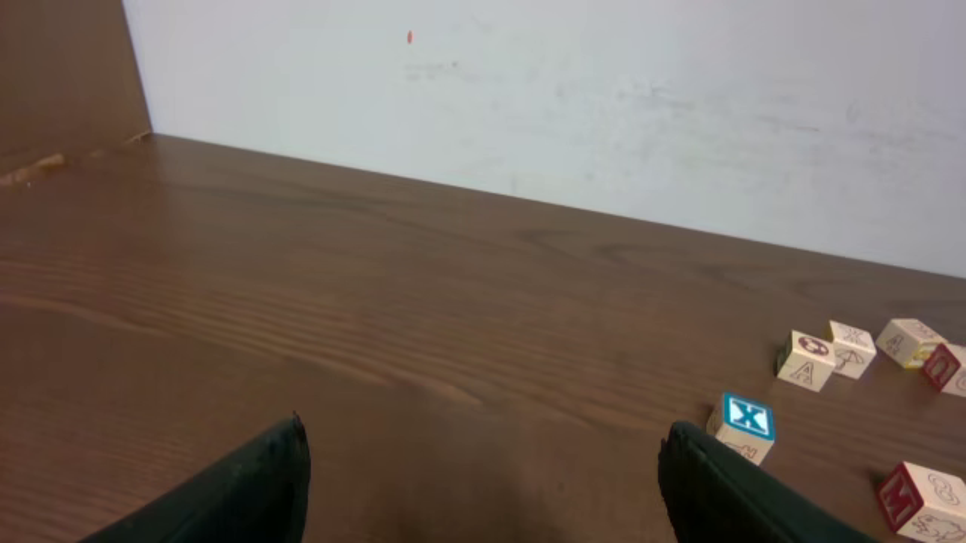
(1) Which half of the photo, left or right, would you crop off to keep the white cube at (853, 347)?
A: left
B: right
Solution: A
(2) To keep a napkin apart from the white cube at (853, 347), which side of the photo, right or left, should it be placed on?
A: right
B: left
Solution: B
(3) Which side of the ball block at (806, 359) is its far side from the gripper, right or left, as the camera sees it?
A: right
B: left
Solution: A
